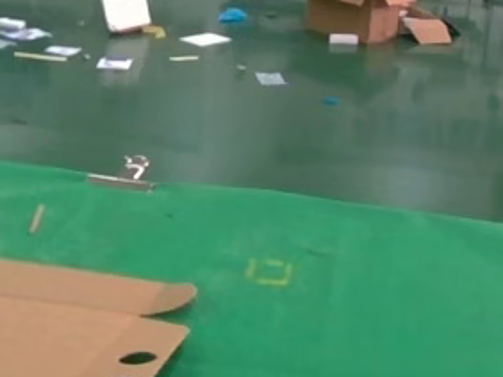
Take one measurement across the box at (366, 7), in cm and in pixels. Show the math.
Actual span ≈ 58.0 cm
Opposite edges: (307, 1), (399, 11)
Apparent span = √((399 - 307)² + (11 - 1)²) = 93 px
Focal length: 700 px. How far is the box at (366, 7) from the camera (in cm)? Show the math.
Distance = focal length · actual span / apparent span = 700 · 58.0 / 93 = 436.6 cm
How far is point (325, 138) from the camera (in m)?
3.019
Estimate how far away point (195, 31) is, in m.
4.291
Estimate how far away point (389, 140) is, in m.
3.056
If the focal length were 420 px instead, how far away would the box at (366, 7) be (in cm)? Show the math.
Distance = focal length · actual span / apparent span = 420 · 58.0 / 93 = 261.9 cm
